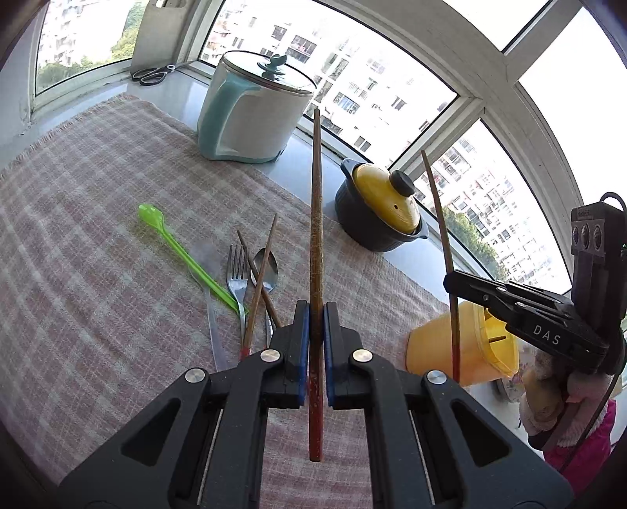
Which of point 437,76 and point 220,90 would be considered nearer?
point 220,90

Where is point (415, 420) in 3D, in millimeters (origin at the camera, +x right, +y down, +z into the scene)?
(34, 59, 60)

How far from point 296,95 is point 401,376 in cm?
34.5

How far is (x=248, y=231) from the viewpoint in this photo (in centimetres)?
30.4

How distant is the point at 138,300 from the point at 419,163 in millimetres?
562

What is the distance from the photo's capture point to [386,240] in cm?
37.2

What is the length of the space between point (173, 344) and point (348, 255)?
0.912 ft

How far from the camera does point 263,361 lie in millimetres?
75

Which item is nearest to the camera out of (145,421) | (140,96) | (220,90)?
(145,421)

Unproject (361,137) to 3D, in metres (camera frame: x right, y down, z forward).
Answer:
(0.115, -0.267, 0.540)

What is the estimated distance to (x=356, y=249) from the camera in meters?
0.391

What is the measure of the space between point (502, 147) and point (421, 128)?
21.4 cm

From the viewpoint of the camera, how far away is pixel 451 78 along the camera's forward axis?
0.340 m

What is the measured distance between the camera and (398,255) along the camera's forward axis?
45.6cm

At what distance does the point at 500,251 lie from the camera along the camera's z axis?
0.598m

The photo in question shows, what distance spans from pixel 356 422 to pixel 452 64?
603mm

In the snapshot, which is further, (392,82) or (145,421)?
(392,82)

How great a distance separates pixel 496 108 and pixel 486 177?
0.673 feet

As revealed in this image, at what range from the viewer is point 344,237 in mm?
391

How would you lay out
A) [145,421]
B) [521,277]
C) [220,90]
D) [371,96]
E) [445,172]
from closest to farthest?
[145,421], [220,90], [371,96], [445,172], [521,277]

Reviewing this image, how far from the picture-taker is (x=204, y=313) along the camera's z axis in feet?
0.723

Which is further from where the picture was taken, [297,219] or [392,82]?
[392,82]

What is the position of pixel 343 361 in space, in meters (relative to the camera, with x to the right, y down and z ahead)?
(0.010, 0.039, 0.076)
